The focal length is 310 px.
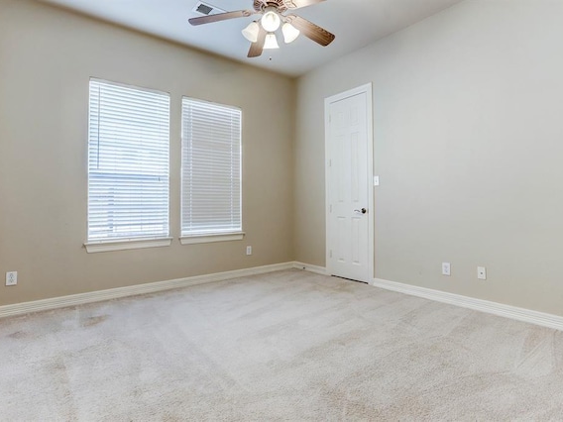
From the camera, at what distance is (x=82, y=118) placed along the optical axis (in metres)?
3.18

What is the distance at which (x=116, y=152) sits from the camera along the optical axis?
3403 mm

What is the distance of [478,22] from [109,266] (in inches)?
177

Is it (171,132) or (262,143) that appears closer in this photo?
(171,132)

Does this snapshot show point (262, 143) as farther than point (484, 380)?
Yes

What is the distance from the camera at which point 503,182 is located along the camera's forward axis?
2907 millimetres

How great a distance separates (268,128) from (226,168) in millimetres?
992

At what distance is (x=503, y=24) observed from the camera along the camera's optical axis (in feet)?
9.49

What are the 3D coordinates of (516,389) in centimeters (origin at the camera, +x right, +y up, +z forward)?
(127, -97, 172)

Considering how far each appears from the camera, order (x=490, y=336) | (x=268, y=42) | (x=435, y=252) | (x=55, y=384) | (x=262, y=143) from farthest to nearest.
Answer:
(x=262, y=143) > (x=435, y=252) > (x=268, y=42) > (x=490, y=336) > (x=55, y=384)

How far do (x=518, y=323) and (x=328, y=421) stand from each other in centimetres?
219

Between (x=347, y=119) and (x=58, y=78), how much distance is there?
3348 mm

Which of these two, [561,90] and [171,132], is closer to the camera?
[561,90]

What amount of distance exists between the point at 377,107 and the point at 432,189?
1.24 m

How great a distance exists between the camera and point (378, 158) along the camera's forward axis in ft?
12.7

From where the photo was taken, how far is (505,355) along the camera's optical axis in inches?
83.5

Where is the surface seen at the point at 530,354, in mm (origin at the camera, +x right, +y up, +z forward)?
(1673, -963, 2143)

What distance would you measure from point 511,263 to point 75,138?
14.4 feet

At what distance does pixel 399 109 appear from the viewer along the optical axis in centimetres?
367

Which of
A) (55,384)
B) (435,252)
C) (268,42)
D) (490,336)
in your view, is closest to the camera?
(55,384)

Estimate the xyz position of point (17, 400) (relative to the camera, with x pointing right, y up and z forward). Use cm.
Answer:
(-137, -98, 156)

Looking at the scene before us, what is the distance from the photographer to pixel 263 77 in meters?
4.67

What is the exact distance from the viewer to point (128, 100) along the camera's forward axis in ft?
11.4
